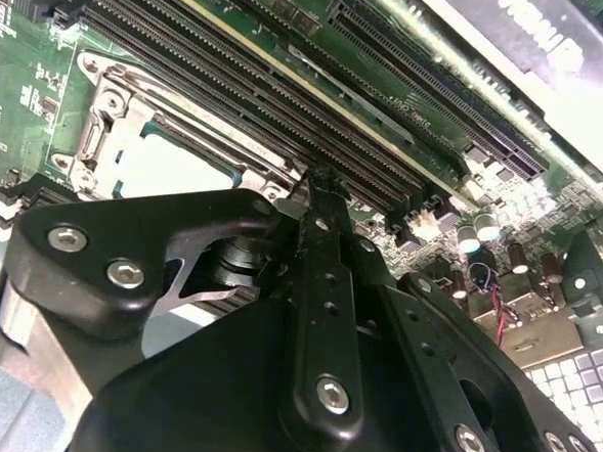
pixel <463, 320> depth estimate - 0.108 m
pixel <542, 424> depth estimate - 0.080 m
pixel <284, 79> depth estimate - 0.134 m
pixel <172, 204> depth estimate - 0.092 m
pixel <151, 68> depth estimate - 0.138 m
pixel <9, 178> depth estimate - 0.188 m
